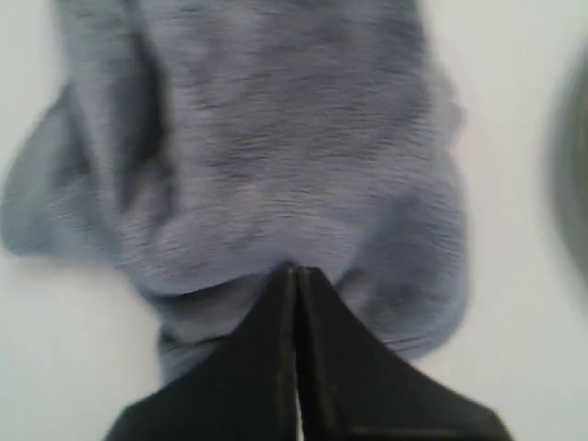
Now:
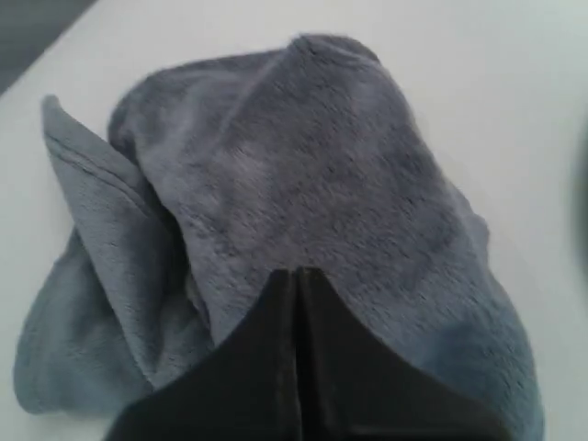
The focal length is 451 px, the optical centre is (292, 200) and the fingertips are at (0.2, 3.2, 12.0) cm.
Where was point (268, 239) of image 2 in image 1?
[245, 95]
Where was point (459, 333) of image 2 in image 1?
[402, 207]
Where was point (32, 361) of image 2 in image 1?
[14, 204]
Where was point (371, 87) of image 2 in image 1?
out of view
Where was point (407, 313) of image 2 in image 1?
[357, 181]
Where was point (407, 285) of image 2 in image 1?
[363, 154]
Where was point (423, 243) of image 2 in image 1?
[389, 115]
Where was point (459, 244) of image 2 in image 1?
[424, 120]
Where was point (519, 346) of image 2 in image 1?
[457, 226]
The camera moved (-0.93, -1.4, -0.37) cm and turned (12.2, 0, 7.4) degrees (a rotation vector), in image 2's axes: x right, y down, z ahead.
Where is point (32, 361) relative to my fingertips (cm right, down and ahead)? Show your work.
Same point in image 1: (14, 204)
Lens distortion: small, but there's too little parallax to triangulate reliably
Depth by eye ≈ 27.5 cm
Right of the camera ≈ -15.6 cm
Down from the camera ≈ 9.7 cm
Offset = (right, down, depth) - fingertips = (-15.6, 9.7, 27.5) - (0.2, 3.2, 12.0) = (-15.8, 6.5, 15.5) cm
Is that point where the fingertips would close? no
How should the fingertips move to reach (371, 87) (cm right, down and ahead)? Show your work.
Same point in image 1: out of view, so can't triangulate
Depth by eye ≈ 17.1 cm
Right of the camera = (x - centre x) × depth / focal length = (371 - 292) × 17.1 / 451 = 3.0 cm
Down from the camera = (y - centre y) × depth / focal length = (87 - 200) × 17.1 / 451 = -4.3 cm
Offset = (right, down, depth) - fingertips = (3.0, -4.3, 17.1) - (0.2, 3.2, 12.0) = (2.8, -7.5, 5.1) cm
Is that point where the fingertips would close? no
